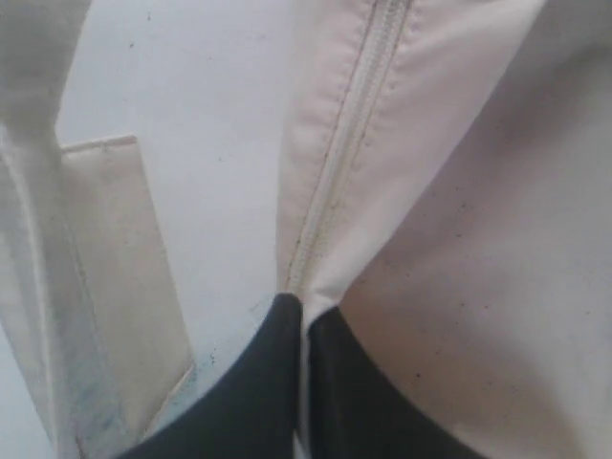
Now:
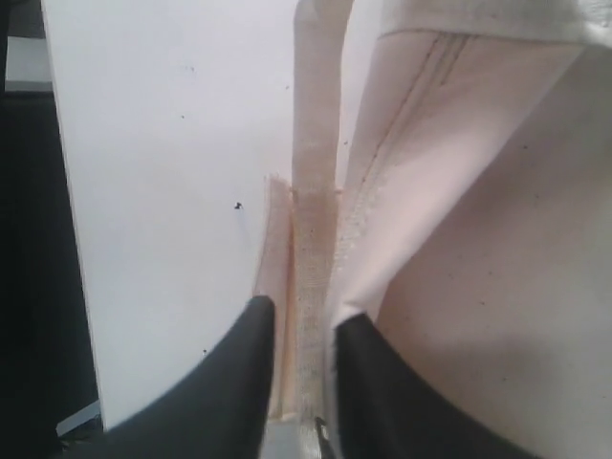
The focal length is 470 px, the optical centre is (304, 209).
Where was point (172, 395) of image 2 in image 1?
on the gripper
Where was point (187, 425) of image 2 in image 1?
on the gripper
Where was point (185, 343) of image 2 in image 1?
out of view
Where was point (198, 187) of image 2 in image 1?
out of view
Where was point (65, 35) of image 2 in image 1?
out of view
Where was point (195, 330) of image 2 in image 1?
out of view
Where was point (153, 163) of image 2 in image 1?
out of view
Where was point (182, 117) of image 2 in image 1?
out of view
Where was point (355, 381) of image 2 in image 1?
on the gripper
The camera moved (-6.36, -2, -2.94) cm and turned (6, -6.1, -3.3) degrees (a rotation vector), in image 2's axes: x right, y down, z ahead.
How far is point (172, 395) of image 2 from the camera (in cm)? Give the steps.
Same point in image 1: it moves with the camera, so can't triangulate
Estimated depth ≈ 7.4 cm
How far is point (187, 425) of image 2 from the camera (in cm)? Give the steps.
Same point in image 1: it moves with the camera, so can't triangulate
Estimated depth ≈ 6.5 cm
